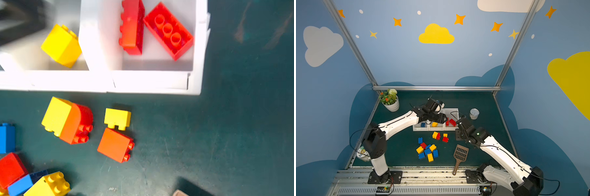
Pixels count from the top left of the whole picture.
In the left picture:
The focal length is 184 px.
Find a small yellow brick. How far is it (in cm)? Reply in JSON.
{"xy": [118, 118], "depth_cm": 24.8}
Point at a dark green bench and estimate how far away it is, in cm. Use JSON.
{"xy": [290, 137], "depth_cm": 22.4}
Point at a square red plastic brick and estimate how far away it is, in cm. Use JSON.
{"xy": [115, 145], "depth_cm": 24.7}
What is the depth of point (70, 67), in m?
0.277
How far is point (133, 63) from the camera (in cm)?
26.1
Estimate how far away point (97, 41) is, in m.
0.197
